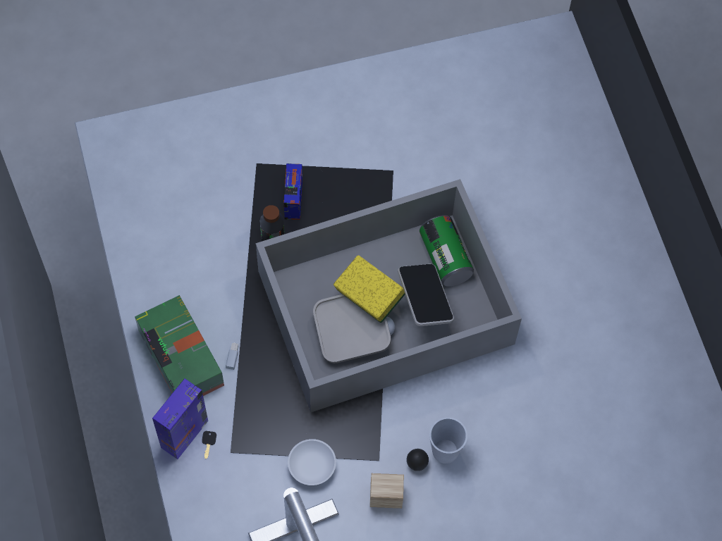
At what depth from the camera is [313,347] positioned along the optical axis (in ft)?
9.769

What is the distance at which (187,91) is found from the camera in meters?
4.030

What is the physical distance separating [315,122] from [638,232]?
665 mm

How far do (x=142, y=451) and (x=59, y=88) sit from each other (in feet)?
3.230

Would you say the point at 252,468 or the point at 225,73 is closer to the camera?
the point at 252,468

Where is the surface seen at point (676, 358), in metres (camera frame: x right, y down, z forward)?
(0.583, 0.164, 2.985)

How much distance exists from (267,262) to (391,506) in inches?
19.34

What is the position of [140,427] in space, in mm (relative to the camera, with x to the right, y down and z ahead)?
(-498, 355, 3652)

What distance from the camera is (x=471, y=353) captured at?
2.952 meters

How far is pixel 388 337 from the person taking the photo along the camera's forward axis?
115.61 inches

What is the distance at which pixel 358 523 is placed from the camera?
284.3cm

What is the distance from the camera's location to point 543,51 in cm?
326.7

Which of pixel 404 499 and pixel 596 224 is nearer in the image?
pixel 404 499

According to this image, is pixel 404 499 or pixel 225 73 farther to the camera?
pixel 225 73

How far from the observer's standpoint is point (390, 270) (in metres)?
3.047

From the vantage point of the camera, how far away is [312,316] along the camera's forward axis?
118.27 inches

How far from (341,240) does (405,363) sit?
29.2cm
